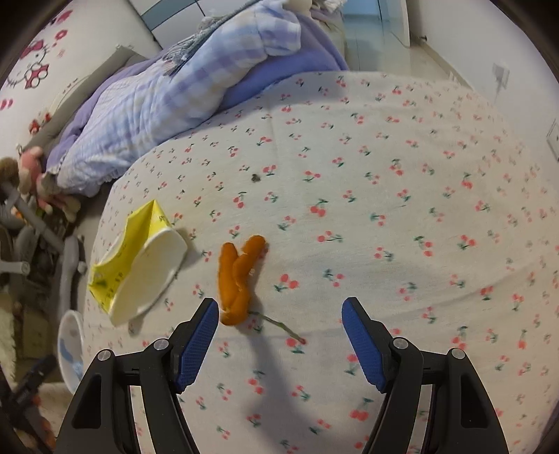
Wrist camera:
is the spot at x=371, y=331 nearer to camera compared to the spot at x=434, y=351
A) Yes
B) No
A)

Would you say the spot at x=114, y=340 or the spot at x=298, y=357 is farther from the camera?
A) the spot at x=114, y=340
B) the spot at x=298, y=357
A)

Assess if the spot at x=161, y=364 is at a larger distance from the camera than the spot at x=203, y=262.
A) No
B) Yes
A)

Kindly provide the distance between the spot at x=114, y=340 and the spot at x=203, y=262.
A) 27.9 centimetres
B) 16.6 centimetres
B)

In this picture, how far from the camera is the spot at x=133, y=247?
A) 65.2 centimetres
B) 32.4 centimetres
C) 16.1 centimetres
C)

